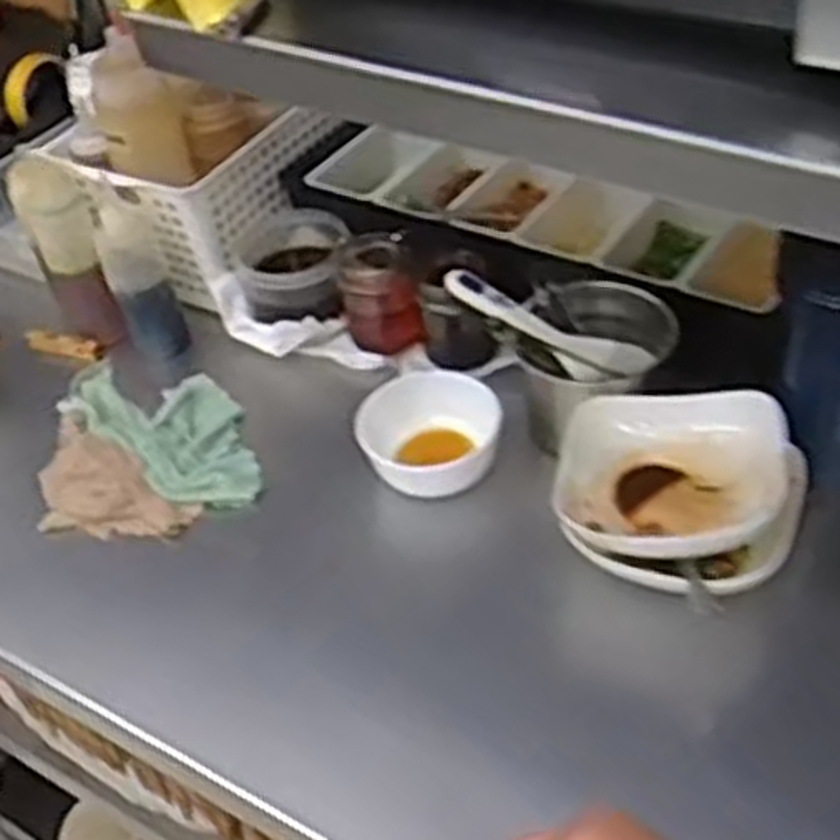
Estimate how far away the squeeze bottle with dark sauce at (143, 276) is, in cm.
101.7
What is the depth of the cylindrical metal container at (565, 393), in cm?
92.6
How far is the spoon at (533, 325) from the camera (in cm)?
89.5
